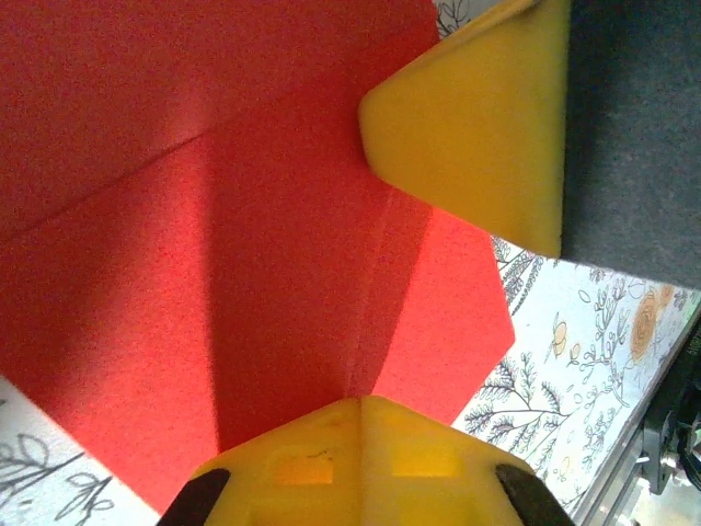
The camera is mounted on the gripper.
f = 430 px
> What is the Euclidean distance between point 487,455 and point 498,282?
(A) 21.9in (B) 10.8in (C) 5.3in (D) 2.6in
D
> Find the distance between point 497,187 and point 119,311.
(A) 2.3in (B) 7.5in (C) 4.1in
A
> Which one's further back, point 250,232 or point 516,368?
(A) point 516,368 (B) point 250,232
A
